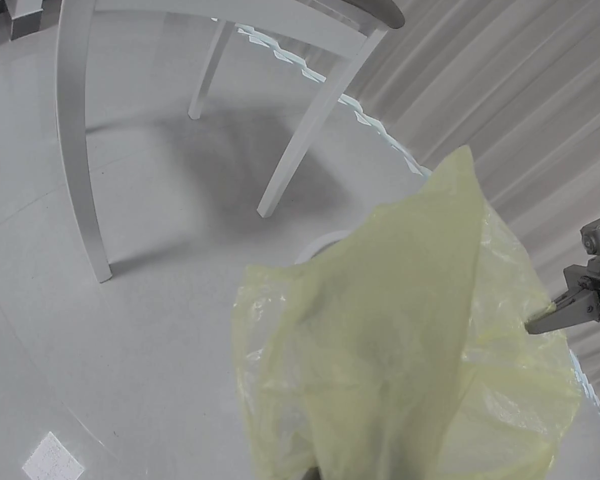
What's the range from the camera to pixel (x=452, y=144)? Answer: Maybe 112.0 centimeters.
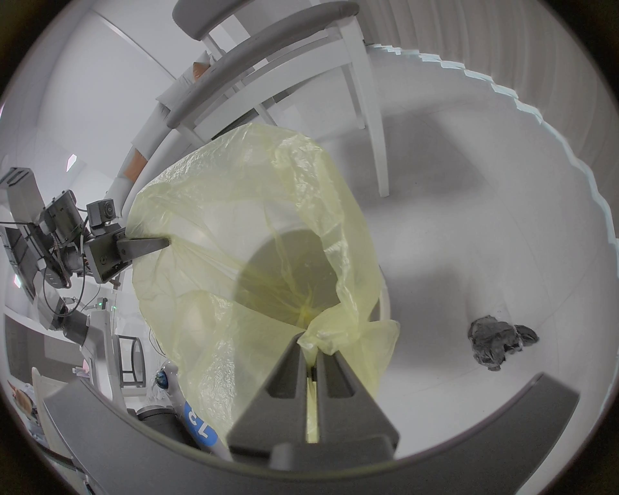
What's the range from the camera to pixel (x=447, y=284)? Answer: Maybe 30.5 centimeters.
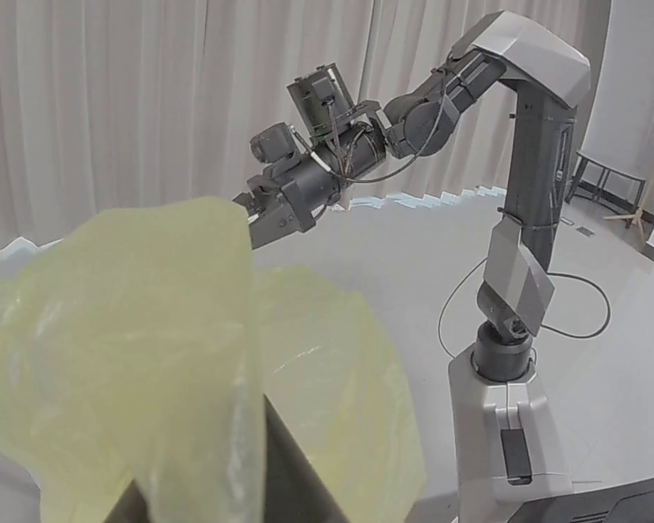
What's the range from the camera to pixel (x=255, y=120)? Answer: Maybe 139.5 centimeters.
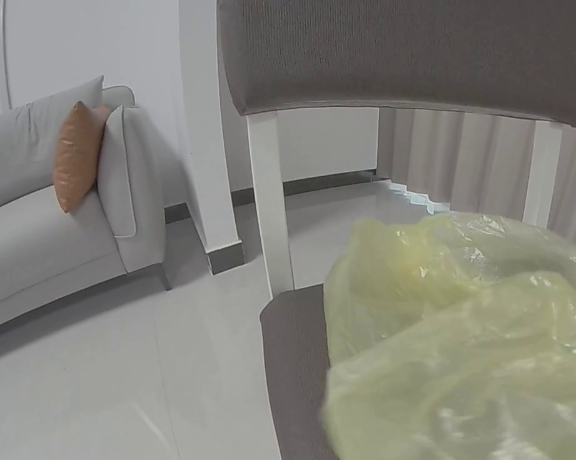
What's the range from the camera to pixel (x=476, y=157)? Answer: Maybe 142.0 centimeters.
